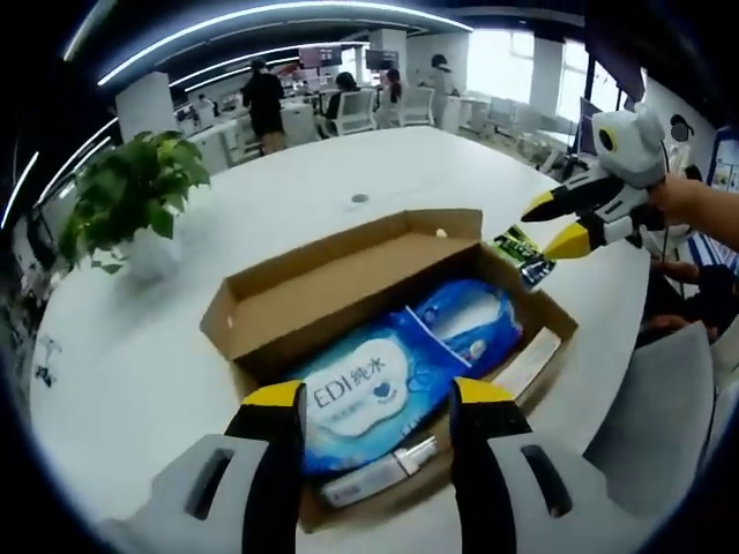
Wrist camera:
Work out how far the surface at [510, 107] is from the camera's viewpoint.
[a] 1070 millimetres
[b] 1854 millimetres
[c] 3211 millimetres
c
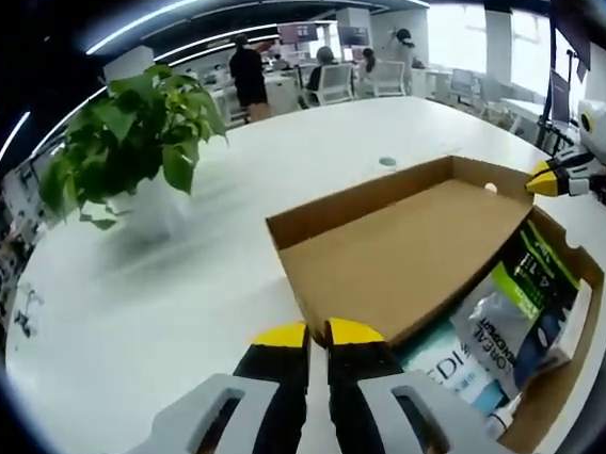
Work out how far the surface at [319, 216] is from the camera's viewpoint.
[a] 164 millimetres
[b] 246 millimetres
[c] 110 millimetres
b
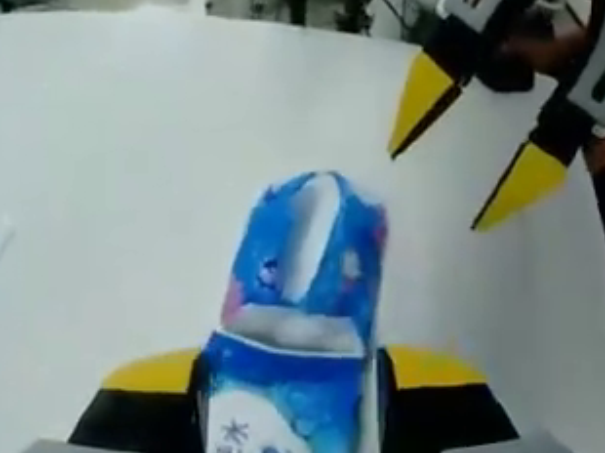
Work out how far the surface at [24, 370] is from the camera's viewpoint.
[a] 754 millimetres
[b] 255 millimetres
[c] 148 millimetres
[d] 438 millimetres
b
